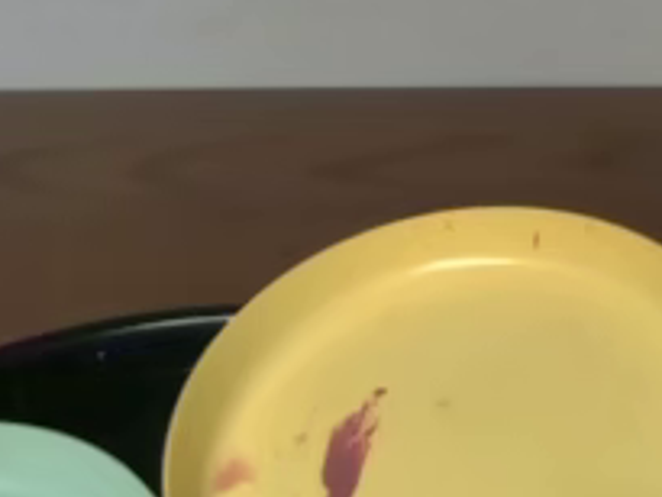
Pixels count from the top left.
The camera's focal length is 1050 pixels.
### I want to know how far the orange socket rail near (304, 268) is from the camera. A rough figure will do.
not visible

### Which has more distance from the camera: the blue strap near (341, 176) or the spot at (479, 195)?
not visible

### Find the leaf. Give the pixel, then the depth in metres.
not in view

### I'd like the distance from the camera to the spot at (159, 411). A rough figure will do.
about 0.38 metres

